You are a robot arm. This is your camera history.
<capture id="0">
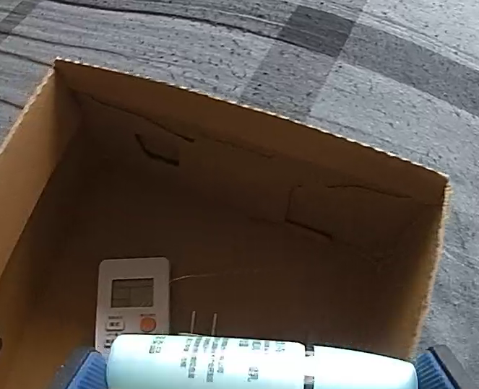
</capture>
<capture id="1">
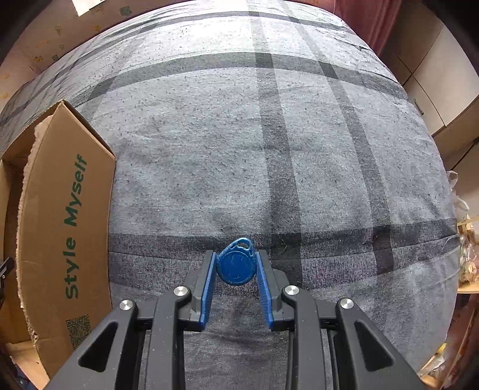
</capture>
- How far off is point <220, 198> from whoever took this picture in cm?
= 17.1
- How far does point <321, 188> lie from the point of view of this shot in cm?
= 16.9
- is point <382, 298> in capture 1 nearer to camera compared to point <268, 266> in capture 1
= No
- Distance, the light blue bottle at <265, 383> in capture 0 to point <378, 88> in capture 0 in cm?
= 29.3
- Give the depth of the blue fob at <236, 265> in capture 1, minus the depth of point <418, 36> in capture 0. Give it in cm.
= -25.4
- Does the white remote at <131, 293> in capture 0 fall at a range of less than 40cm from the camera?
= Yes
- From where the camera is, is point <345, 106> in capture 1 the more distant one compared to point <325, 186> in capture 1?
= Yes
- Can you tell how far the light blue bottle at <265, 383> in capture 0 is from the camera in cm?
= 10.7
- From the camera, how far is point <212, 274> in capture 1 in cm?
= 9.8
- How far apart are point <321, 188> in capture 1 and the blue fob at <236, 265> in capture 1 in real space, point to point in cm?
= 11.4
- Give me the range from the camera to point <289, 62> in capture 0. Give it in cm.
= 35.7
